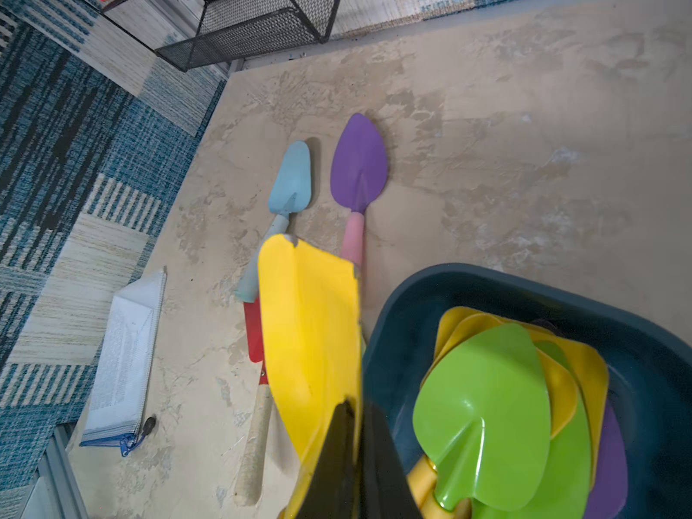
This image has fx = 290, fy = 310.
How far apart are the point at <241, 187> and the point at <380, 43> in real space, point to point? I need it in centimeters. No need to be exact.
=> 27 cm
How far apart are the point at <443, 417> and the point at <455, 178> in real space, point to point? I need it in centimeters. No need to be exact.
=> 19 cm
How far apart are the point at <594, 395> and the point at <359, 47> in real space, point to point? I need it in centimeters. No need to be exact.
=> 44 cm
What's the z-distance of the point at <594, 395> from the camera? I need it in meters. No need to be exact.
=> 0.15 m
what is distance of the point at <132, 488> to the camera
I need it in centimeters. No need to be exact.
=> 40 cm
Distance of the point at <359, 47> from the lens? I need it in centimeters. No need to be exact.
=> 40 cm
